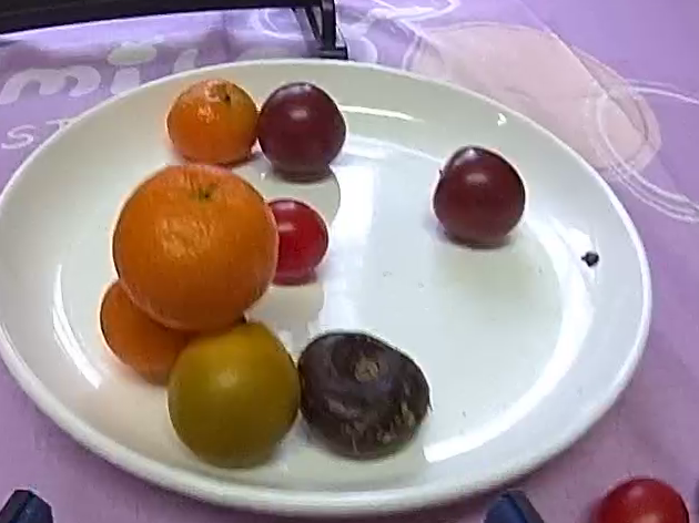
Width of the dark passion fruit near (365, 395) please. No need to be exact.
Answer:
My estimate is 4 cm.
I'm trying to figure out if the large orange mandarin near (193, 245) or the white plate near (526, 340) is closer to the camera. Which?
Answer:
The large orange mandarin, by the look of it.
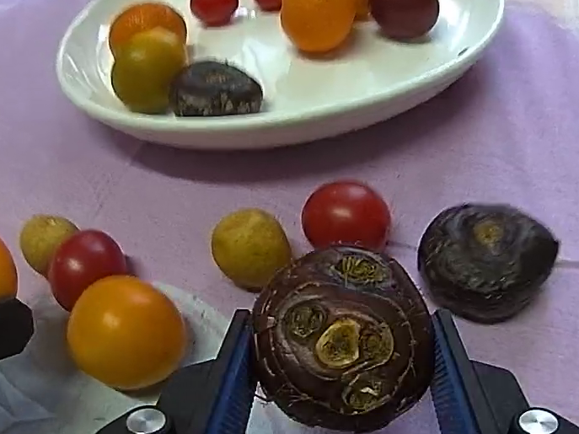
Width of the dark fruit near (343, 335) please. No need to be exact.
Answer:
My estimate is 4 cm.
I'm trying to figure out if the red tomato near (352, 214) or the orange fruit near (320, 1) is closer to the camera. Which?
Answer:
The red tomato, by the look of it.
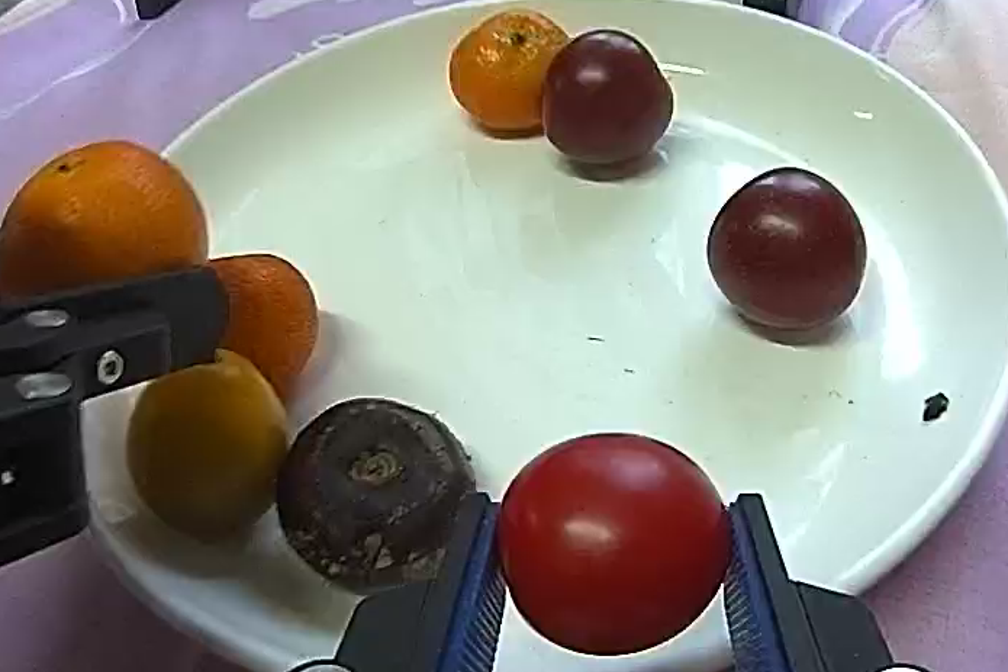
Width of the red tomato near (614, 540) please. No need to be exact.
Answer:
My estimate is 3 cm.
I'm trying to figure out if the red tomato near (614, 540) or the white plate near (525, 298) is closer to the camera. Which?
Answer:
The red tomato, by the look of it.
